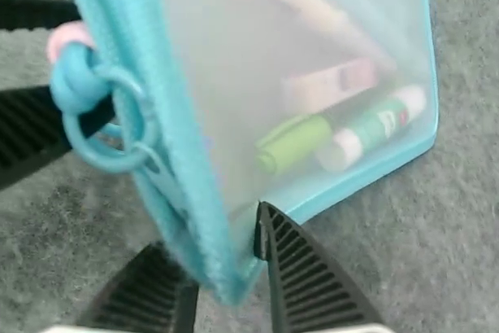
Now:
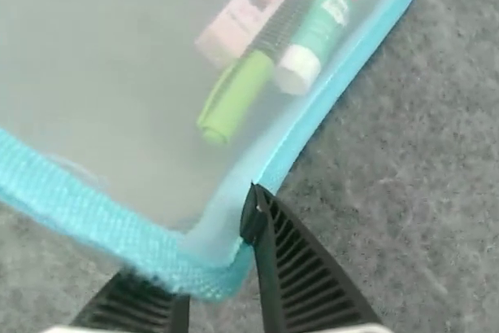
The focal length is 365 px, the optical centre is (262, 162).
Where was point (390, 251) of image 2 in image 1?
out of view
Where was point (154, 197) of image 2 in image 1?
hidden
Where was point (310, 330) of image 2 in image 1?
on the gripper
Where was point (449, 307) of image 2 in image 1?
out of view
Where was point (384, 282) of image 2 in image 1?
out of view
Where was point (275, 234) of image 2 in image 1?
on the gripper
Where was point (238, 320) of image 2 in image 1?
out of view
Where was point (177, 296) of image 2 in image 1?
on the gripper
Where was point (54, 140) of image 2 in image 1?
hidden
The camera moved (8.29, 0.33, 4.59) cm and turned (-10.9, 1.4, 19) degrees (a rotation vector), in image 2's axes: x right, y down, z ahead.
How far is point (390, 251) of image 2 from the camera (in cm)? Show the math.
Match in image 1: out of view, so can't triangulate
Estimated depth ~ 18.2 cm
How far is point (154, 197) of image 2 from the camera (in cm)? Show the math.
Match in image 1: hidden, so can't triangulate
Estimated depth ~ 14.2 cm
